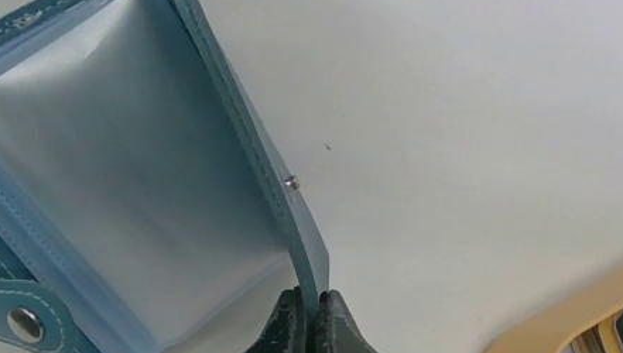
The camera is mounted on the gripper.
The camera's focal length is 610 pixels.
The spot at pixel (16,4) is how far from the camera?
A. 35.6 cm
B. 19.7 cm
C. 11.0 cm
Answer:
B
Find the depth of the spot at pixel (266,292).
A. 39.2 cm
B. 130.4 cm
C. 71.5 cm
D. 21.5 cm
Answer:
D
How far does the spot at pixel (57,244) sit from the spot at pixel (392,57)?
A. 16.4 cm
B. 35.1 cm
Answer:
A
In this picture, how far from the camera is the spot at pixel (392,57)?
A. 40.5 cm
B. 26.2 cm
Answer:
B
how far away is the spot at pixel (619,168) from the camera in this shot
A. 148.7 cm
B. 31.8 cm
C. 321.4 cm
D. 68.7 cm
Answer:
B
